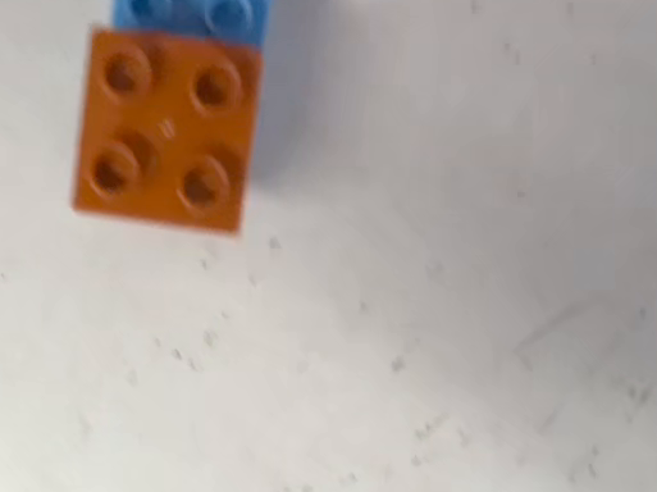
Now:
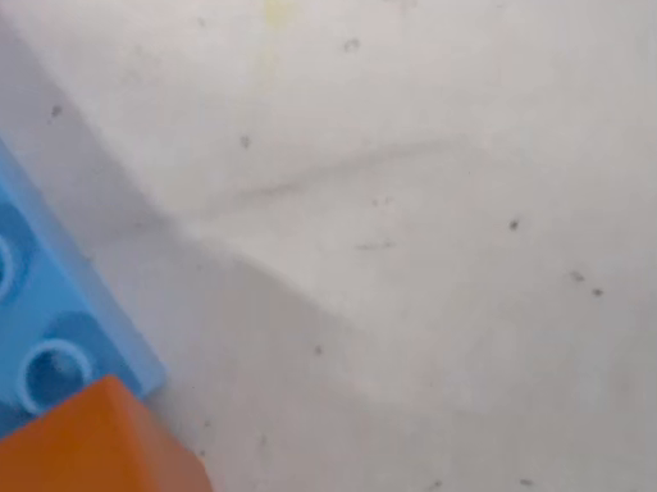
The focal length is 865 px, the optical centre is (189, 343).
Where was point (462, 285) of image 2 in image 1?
[435, 40]
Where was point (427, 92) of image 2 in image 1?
out of view
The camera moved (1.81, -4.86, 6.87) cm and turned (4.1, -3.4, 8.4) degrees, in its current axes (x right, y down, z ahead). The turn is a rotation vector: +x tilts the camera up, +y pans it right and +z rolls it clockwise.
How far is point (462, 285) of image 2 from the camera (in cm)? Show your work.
In image 1: (435, 40)
Lens distortion: small, but non-square pixels can throw off triangulation
Depth ≈ 12.2 cm
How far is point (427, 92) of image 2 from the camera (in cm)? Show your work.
In image 1: out of view, so can't triangulate
Depth ≈ 12.1 cm
